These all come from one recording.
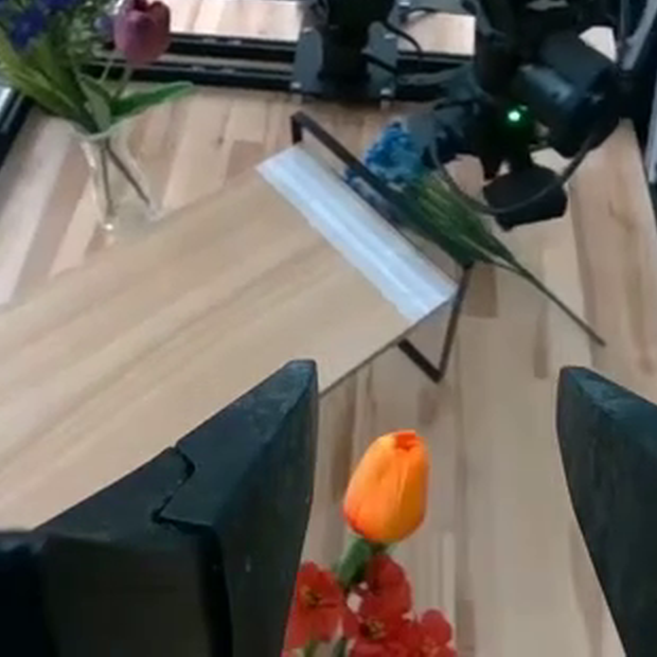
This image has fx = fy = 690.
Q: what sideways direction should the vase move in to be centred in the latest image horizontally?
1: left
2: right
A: 2
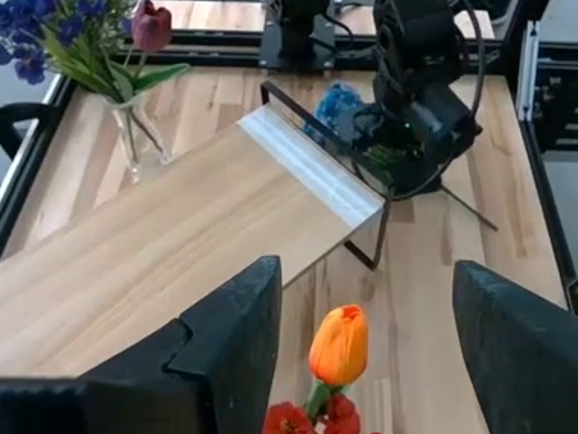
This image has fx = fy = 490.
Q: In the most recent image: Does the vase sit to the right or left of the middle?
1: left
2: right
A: 1
